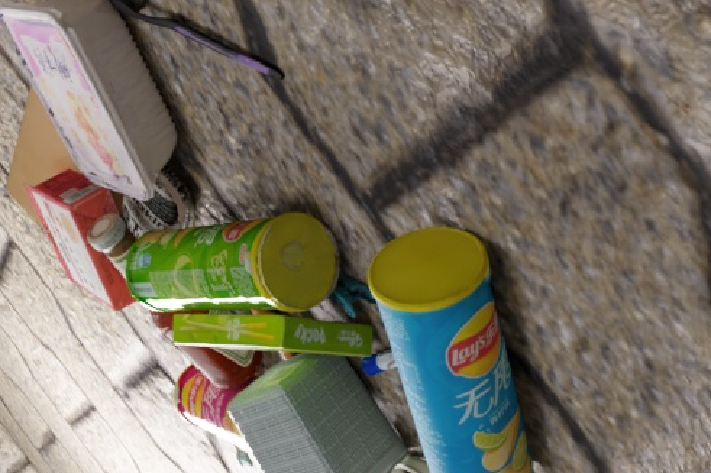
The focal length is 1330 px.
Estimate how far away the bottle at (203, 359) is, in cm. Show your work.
Edge pixels: (92, 226), (247, 382)
Real size parallel to the image plane ≈ 19.5 cm
Size in pixels = √((247 − 92)² + (382 − 226)²) = 220 px
Depth = focal length × real size / size in pixels = 1330 × 19.5 / 220 = 117.9 cm
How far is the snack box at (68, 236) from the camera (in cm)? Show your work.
Edge pixels: (58, 173), (125, 307)
Real size parallel to the image plane ≈ 13.9 cm
Size in pixels = √((125 − 58)² + (307 − 173)²) = 150 px
Depth = focal length × real size / size in pixels = 1330 × 13.9 / 150 = 123.2 cm
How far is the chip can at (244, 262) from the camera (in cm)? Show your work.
Edge pixels: (124, 262), (339, 262)
Real size parallel to the image plane ≈ 16.7 cm
Size in pixels = 339 − 124 = 215 px
Depth = focal length × real size / size in pixels = 1330 × 16.7 / 215 = 103.3 cm
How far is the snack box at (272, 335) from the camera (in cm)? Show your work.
Edge pixels: (172, 326), (374, 339)
Real size parallel to the image plane ≈ 15.8 cm
Size in pixels = √((374 − 172)² + (339 − 326)²) = 202 px
Depth = focal length × real size / size in pixels = 1330 × 15.8 / 202 = 104.0 cm
